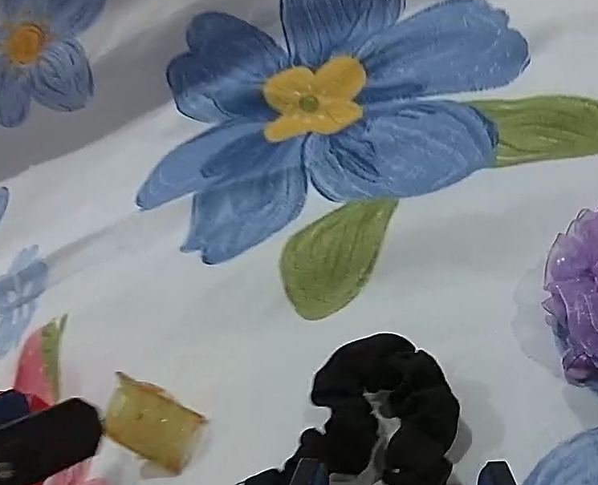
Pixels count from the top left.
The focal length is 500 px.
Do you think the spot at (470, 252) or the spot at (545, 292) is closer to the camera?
It looks like the spot at (545, 292) is nearer.
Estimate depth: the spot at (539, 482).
Estimated at 4.6 inches.
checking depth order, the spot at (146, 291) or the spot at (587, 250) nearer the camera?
The spot at (587, 250) is the nearer one.
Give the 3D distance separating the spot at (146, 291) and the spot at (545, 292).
Estimated: 8.5 inches.
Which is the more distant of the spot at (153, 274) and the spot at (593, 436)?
I'd go with the spot at (153, 274).
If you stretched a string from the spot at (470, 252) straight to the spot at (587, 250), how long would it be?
They're about 2.2 inches apart.
